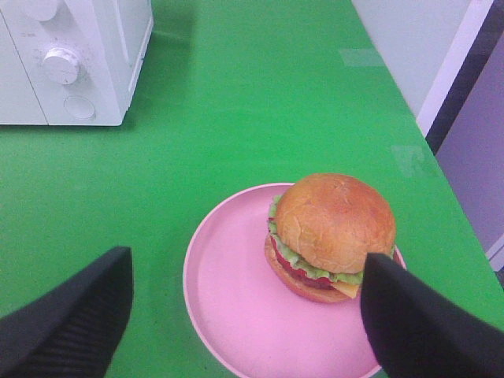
gripper nearer the pink plate near (237, 308) vs the burger near (332, 237): The burger
